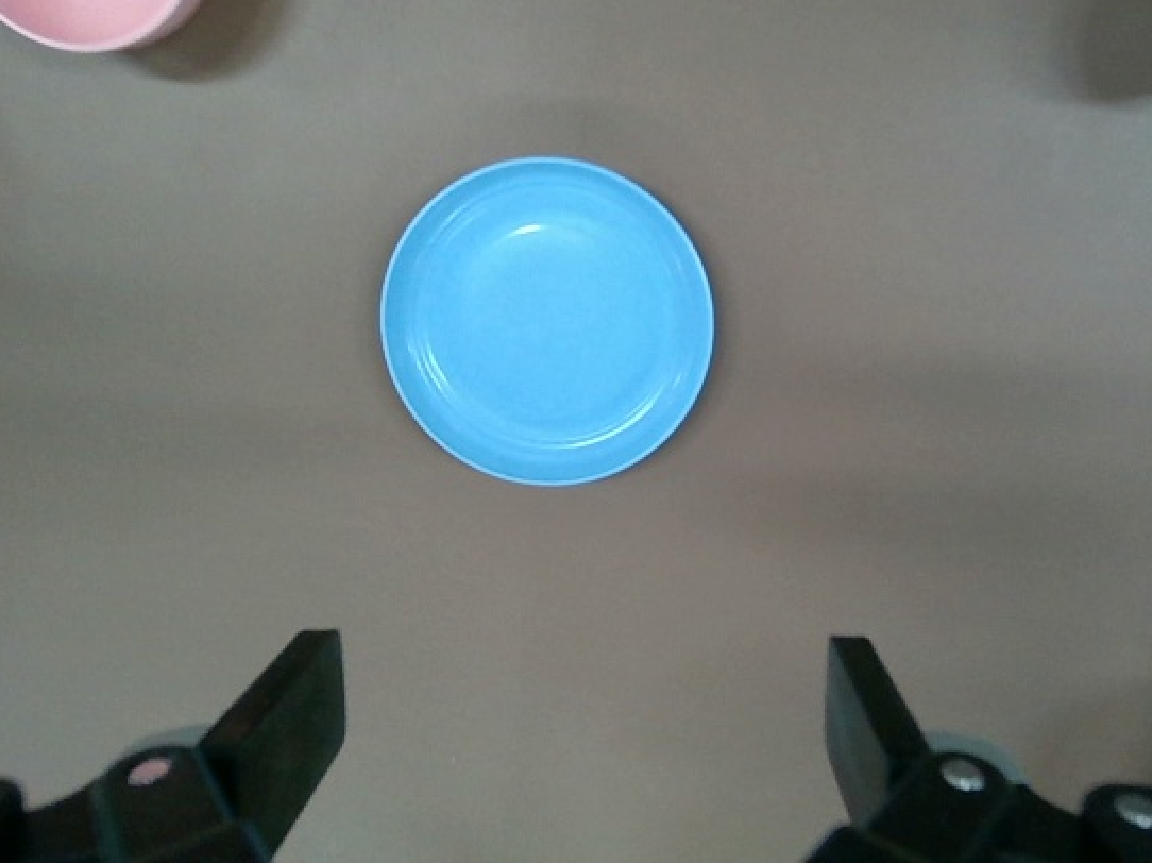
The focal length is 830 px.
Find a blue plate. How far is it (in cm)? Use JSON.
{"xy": [545, 290], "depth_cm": 50.4}
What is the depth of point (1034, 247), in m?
0.497
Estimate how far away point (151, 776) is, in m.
0.103
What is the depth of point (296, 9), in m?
0.477
